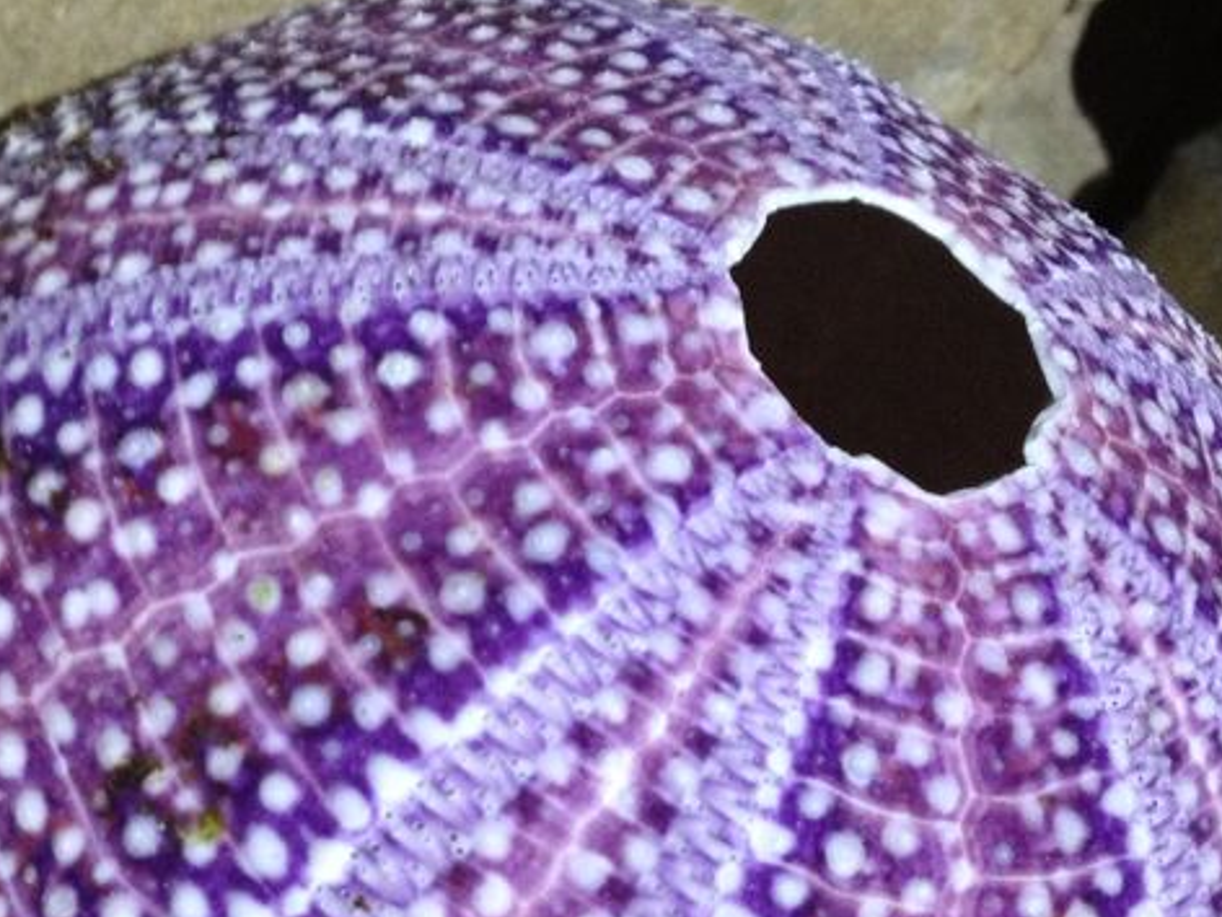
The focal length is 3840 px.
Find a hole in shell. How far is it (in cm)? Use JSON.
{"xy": [891, 343], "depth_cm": 23.1}
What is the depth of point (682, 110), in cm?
24.0
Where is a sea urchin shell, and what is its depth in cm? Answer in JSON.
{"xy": [519, 822], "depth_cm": 22.1}
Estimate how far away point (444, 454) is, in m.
0.224
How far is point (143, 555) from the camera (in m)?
0.225
